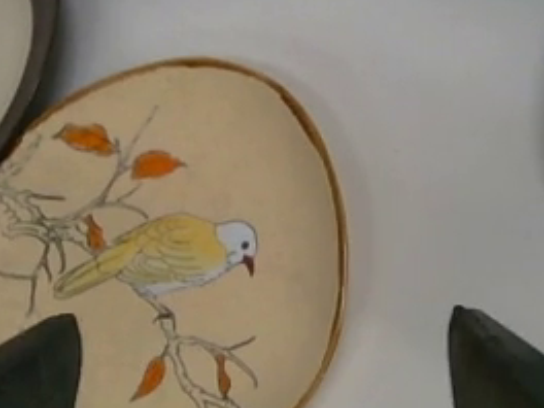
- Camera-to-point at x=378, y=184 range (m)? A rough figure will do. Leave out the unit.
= 0.34
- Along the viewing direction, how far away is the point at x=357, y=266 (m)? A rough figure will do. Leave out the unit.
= 0.34
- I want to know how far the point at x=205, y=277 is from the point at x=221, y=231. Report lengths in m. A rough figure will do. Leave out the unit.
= 0.02
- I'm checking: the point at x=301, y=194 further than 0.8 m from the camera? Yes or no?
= no
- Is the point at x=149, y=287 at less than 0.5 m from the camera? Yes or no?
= yes
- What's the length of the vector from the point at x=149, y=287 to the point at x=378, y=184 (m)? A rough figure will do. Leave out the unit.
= 0.11
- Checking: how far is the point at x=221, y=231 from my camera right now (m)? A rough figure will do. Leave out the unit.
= 0.36
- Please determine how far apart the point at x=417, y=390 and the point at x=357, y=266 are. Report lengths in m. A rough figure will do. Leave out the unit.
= 0.06
